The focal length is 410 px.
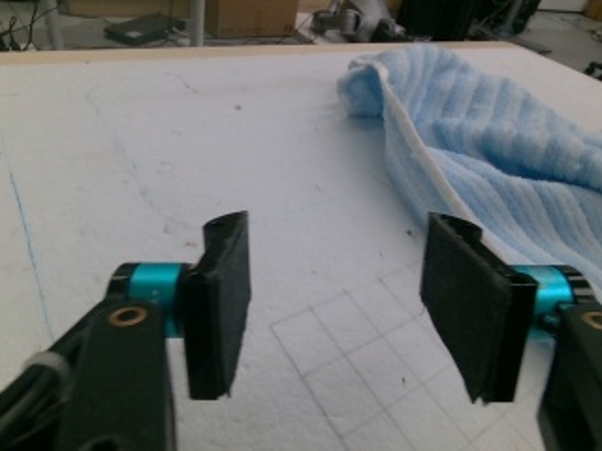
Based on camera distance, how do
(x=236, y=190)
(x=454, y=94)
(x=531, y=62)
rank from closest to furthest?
(x=236, y=190)
(x=454, y=94)
(x=531, y=62)

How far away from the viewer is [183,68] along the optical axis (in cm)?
33.0

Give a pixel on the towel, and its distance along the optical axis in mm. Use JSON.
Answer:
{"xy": [537, 160], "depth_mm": 261}

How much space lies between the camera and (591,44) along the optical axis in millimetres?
3458

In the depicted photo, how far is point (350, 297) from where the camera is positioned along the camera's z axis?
0.588 feet

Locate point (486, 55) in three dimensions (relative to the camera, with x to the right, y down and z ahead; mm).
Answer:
(245, -226, 540)

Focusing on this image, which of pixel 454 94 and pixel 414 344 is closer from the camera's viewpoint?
pixel 414 344

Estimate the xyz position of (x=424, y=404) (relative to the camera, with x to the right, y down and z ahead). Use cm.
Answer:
(4.4, 6.5, 14.7)

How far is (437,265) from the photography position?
3.87 inches

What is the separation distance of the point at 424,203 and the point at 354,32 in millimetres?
2424

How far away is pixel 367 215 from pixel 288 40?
2.39 m

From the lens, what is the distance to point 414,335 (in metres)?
0.17

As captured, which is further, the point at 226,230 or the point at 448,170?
the point at 448,170

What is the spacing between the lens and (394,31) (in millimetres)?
2299

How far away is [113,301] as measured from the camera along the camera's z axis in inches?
2.79

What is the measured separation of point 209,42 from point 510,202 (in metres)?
2.25

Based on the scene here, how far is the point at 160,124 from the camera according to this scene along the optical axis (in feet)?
0.85

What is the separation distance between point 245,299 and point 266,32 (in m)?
2.53
